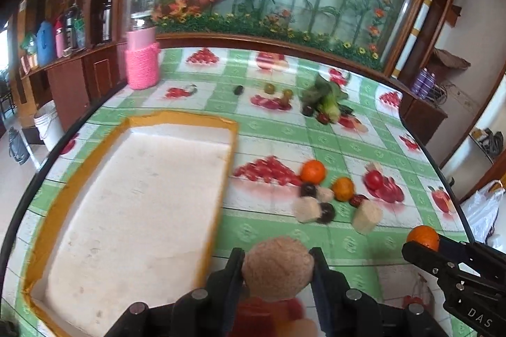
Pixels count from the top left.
If the round tan-brown fruit at 276,266 were picked up and set down right beside the pink knitted jar, would it have moved mostly toward the camera or away from the camera?
away from the camera
With one ping from a sonar on the camera, would it pick up the echo off the bok choy after the one off the round tan-brown fruit at 276,266?
yes
To tow the pink knitted jar toward the nearer side edge of the picture, do you pull it left?
yes
If a sheet slid horizontally across the camera's lens and covered the bok choy before the pink knitted jar, which side did it come in from, left or right?
right
Which is horizontally closer to the right edge of the image, the tomato at 374,178 or the round tan-brown fruit at 276,266?
the tomato
